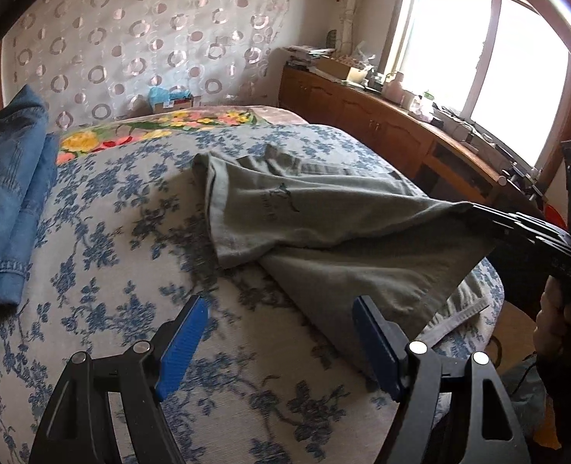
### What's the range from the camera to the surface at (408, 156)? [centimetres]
approximately 118.0 cm

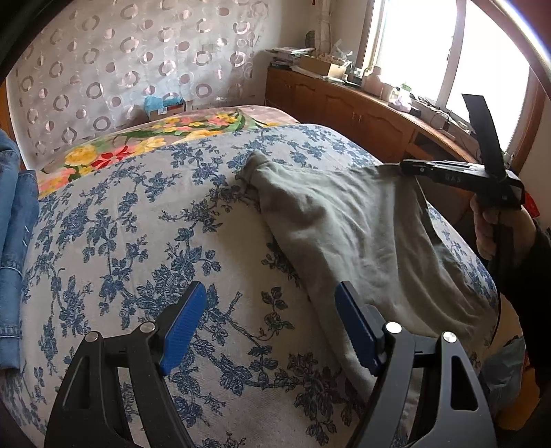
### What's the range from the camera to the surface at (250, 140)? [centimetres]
approximately 29.5 cm

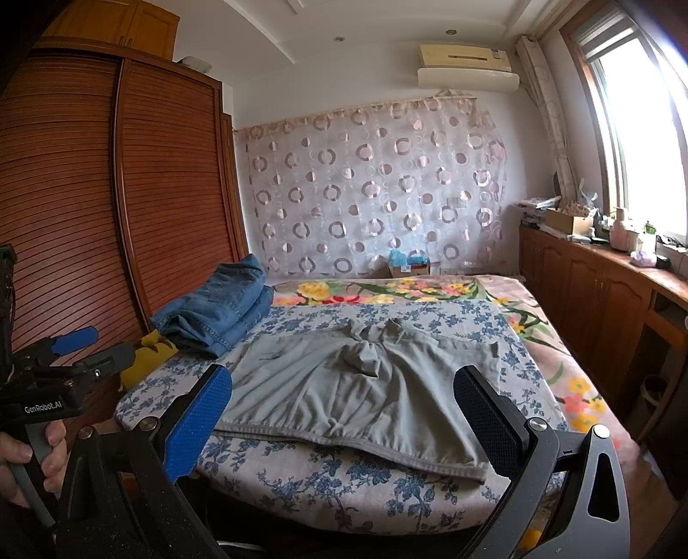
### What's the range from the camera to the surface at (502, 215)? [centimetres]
approximately 181.7 cm

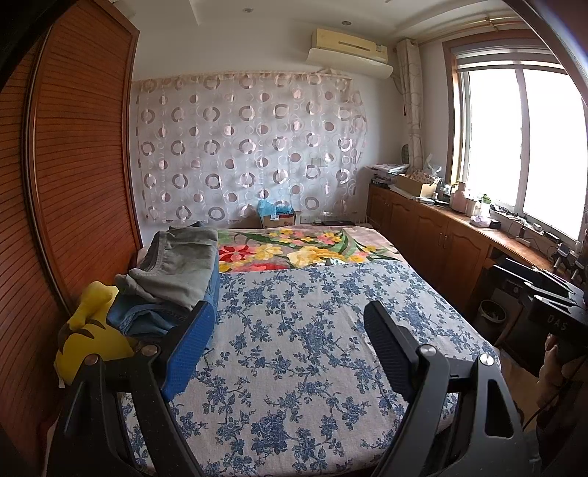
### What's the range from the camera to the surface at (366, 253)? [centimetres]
approximately 126.2 cm

